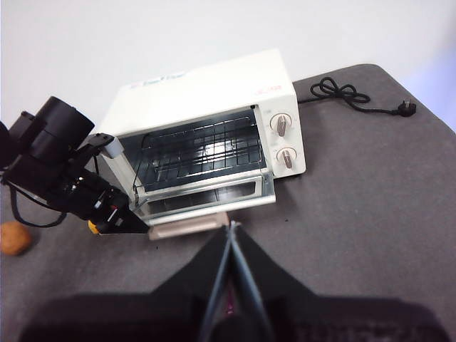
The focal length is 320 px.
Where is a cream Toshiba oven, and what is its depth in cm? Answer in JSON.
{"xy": [208, 135], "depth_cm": 67.7}
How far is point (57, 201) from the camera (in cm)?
41.6
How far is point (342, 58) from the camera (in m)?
0.957
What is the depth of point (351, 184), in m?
0.612
